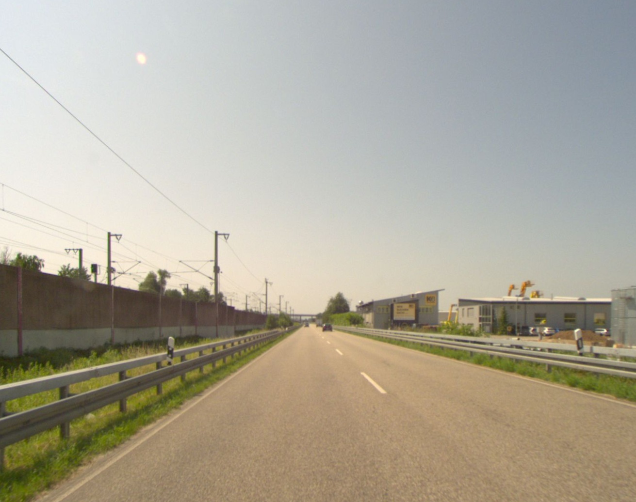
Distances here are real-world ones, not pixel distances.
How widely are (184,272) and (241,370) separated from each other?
37307 mm

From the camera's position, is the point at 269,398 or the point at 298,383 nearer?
the point at 269,398

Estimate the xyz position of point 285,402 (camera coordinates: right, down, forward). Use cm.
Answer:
(-70, 321, 894)

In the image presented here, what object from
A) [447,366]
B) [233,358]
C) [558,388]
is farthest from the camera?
[233,358]

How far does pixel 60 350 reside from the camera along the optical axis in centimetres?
1734

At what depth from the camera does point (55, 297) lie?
17.3 m

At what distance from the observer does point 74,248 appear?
68727 mm

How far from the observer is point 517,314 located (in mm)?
79558

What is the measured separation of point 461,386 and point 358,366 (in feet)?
18.6

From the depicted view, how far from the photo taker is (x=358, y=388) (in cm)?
1056

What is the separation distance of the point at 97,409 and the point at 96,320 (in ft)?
53.3

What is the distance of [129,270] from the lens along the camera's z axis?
5017 centimetres

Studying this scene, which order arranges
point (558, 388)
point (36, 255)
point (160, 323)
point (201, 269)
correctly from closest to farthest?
point (558, 388) < point (160, 323) < point (201, 269) < point (36, 255)

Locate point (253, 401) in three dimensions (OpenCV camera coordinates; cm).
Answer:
(-140, 325, 908)

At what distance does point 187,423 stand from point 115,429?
1.15m

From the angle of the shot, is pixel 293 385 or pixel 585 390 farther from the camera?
pixel 293 385

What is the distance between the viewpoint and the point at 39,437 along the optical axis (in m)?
4.67

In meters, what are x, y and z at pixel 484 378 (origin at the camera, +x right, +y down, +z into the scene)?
(4.67, 3.59, 12.13)

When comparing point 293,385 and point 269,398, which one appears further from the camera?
point 293,385

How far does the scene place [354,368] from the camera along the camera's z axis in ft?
49.1

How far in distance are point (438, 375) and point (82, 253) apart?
2709 inches

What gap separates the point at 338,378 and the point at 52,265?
239 ft

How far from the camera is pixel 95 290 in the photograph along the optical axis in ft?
68.1
